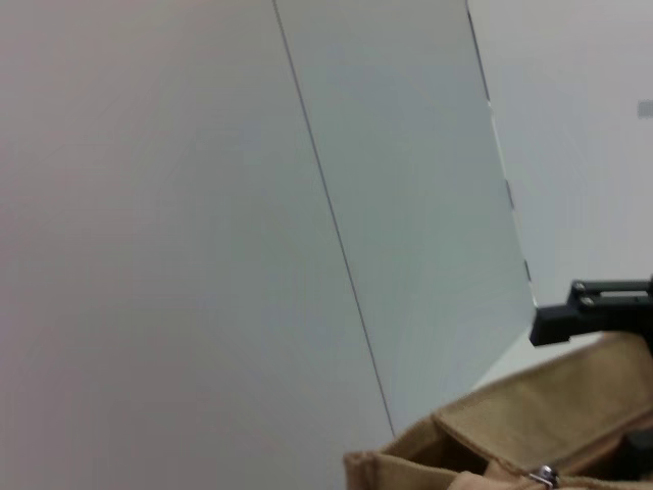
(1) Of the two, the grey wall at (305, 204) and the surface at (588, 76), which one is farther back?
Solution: The surface at (588, 76).
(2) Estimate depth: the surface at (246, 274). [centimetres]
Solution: Approx. 50.9 cm.
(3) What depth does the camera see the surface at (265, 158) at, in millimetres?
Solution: Approx. 539 mm.
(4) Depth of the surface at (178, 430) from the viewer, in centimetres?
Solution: Approx. 44.7 cm.
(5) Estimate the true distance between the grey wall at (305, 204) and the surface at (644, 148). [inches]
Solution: Approx. 18.7 in.
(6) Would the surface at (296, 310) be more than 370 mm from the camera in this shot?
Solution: Yes.
